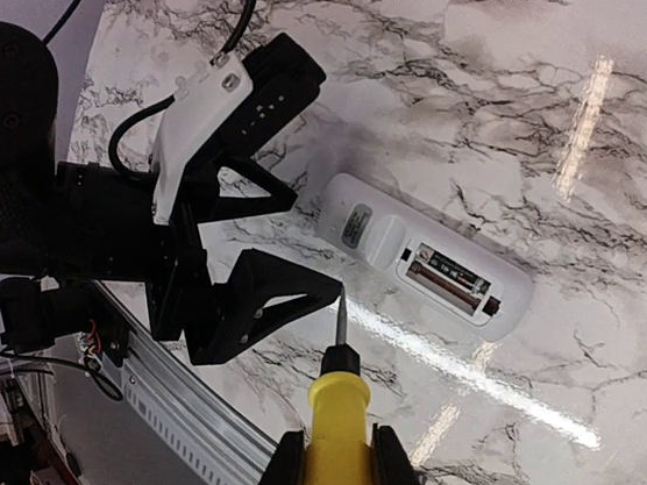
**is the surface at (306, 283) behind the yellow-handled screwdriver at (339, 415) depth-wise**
yes

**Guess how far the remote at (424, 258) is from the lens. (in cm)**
It's about 21.9cm away.

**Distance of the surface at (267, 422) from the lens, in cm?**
Somewhere near 32.1cm.

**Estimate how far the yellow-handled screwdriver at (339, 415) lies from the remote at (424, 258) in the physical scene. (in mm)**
Roughly 136mm in a straight line.

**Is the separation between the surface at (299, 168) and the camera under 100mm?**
no

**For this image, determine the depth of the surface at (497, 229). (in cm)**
About 21.4cm.

